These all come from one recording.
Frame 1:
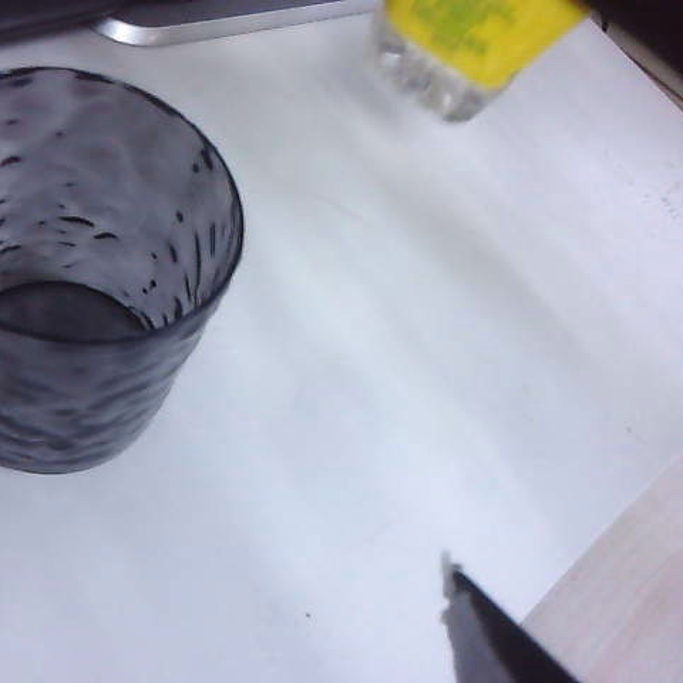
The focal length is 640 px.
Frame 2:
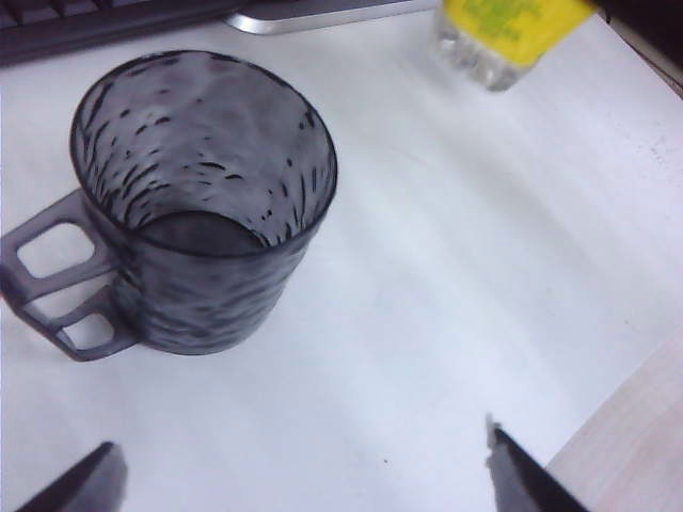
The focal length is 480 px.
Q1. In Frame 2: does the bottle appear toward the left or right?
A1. right

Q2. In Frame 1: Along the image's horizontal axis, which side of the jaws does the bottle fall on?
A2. right

